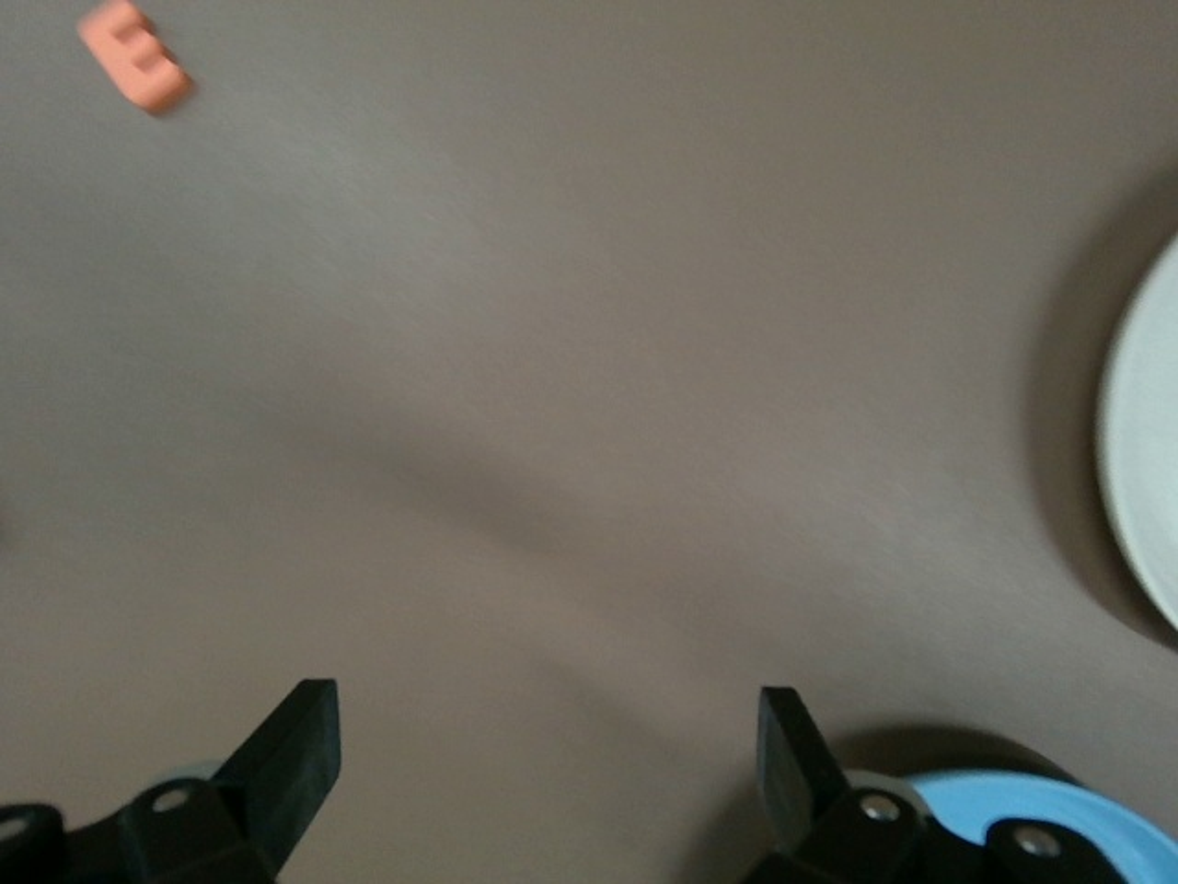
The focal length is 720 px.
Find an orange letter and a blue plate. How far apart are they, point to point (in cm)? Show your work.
Orange letter: pixel (116, 32), depth ≈ 24.2 cm
Blue plate: pixel (967, 800), depth ≈ 25.4 cm
Gap in the image plane ≈ 40.1 cm
Depth gap = 25.4 - 24.2 = 1.2 cm
Distance = √(gap in the image plane² + depth gap²) = √(40.1² + 1.2²) = 40.1 cm
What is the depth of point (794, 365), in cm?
25.8
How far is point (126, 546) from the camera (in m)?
0.260
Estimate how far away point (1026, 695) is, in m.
0.266
